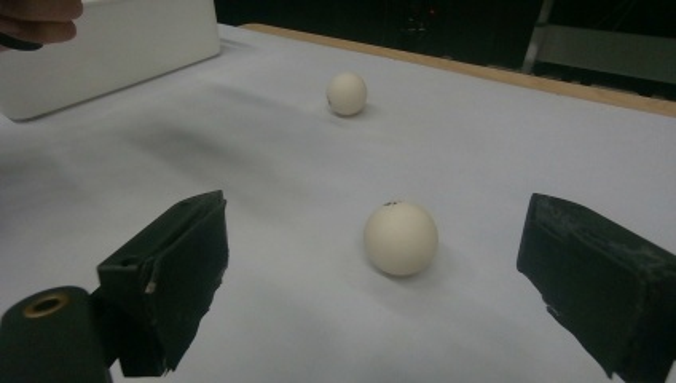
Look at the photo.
Of the surface at x=585, y=331 and the surface at x=421, y=291, nearest the camera position is the surface at x=585, y=331.
The camera is separated from the surface at x=208, y=40 by four hundred sixty-eight millimetres.
The surface at x=643, y=64 appears at a camera distance of one thousand three hundred forty-nine millimetres.
The surface at x=369, y=291 appears at a camera distance of one hundred eighty-eight millimetres.
The estimated depth of the surface at x=474, y=302 from the camera is one hundred eighty millimetres.
The camera is separated from the surface at x=617, y=50 by one thousand three hundred seventy millimetres.
The distance separating the surface at x=585, y=331 and the surface at x=369, y=291 is roughly one hundred twenty-nine millimetres.
The vector from the surface at x=421, y=291 to the surface at x=617, y=50 has a length of one thousand seven hundred nine millimetres.
